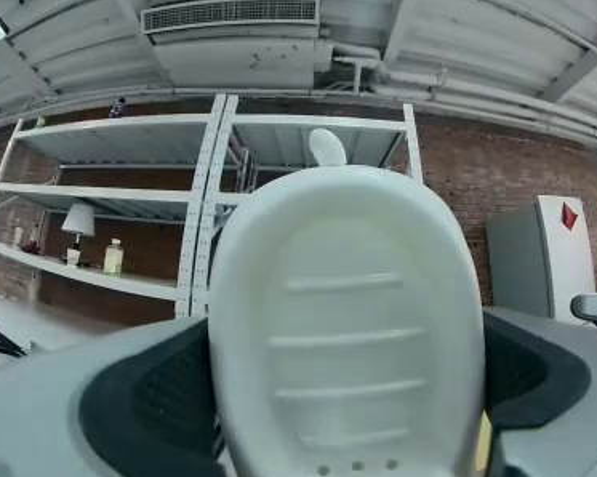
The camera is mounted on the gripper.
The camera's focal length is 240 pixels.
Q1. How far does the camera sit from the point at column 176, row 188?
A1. Around 1681 millimetres.

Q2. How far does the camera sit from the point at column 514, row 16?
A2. Around 820 millimetres.

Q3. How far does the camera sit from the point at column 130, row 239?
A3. Around 1642 millimetres.

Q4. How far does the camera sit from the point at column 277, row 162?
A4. Around 1568 millimetres.

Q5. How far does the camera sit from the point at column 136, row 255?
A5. Around 1625 millimetres.

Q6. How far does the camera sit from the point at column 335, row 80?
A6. Around 1607 millimetres.

